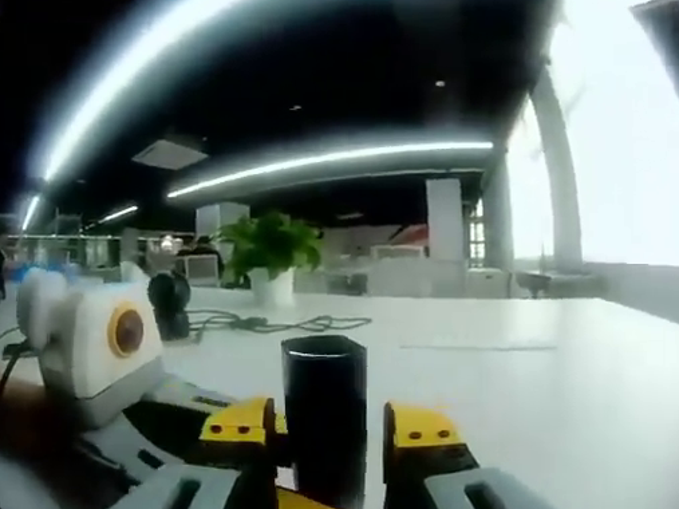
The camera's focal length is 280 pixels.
Of the potted green plant at [269, 252] and the point at [460, 194], the camera is closer to the potted green plant at [269, 252].
Measured from the camera, the point at [426, 403] is 0.9 ft away.
The camera sees the point at [147, 320] at a depth of 0.5 ft.
